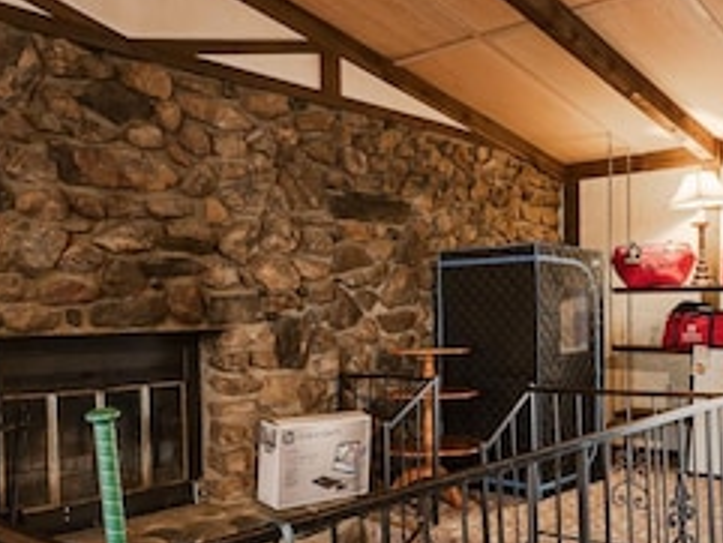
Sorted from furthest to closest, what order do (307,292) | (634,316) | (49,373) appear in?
1. (634,316)
2. (307,292)
3. (49,373)

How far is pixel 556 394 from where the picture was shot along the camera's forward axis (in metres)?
4.76

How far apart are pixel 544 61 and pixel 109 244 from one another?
108 inches

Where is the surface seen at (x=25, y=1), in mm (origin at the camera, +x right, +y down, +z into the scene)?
(-1386, -1141, 3747)

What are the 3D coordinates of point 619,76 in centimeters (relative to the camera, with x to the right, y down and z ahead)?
(158, -118, 475)

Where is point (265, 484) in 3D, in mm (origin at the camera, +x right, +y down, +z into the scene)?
(-458, 1088, 4175)

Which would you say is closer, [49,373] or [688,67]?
[49,373]

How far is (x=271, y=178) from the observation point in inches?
178

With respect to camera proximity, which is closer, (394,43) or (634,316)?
(394,43)

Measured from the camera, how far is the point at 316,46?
15.7 feet

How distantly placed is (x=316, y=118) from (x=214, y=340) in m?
1.43

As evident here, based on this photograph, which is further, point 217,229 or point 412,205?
point 412,205

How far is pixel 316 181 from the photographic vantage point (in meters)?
4.73

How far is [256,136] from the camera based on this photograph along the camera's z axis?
447 cm

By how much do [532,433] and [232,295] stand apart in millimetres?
1961

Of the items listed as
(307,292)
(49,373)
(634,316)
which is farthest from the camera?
(634,316)

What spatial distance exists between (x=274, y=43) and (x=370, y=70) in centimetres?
73

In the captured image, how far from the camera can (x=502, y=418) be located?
16.5 feet

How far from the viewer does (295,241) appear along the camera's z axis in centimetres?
458

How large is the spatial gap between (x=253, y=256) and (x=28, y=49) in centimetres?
138

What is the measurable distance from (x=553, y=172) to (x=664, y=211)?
98 cm

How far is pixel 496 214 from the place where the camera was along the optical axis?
5984mm

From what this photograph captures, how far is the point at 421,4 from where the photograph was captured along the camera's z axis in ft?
14.7
